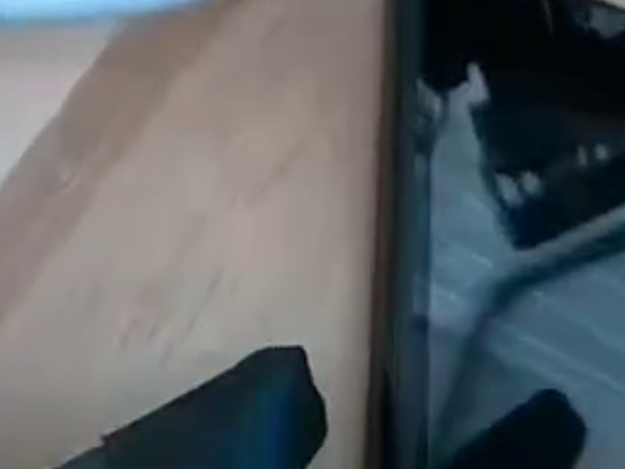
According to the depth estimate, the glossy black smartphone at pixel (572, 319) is 11.7 cm from the camera.
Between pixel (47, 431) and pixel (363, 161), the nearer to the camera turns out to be pixel (47, 431).
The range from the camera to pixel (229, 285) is 10.5 cm.
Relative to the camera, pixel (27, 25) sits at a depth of 10.4 cm.
